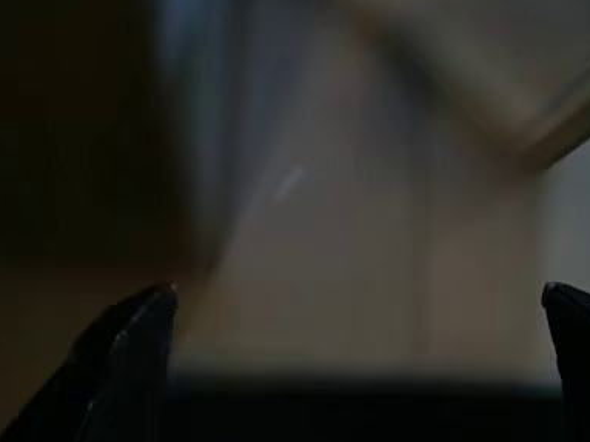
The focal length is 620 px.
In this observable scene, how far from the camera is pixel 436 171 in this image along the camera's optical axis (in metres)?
0.74

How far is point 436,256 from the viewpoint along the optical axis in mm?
695

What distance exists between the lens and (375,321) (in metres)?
0.66

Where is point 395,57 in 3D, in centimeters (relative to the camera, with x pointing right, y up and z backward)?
(12.9, 21.0, -79.7)

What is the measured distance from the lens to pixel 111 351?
0.274ft

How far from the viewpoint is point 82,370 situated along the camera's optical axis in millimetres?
81

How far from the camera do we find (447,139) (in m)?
0.76

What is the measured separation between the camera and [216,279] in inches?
25.77

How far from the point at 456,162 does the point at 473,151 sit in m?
0.03

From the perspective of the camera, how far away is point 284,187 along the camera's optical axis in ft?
2.31

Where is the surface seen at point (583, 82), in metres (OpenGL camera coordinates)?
(0.292, 0.141, -0.617)

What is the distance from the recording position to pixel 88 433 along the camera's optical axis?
0.240 feet

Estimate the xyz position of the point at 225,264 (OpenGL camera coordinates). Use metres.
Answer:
(-0.073, -0.046, -0.660)

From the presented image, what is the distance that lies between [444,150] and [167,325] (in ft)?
2.23
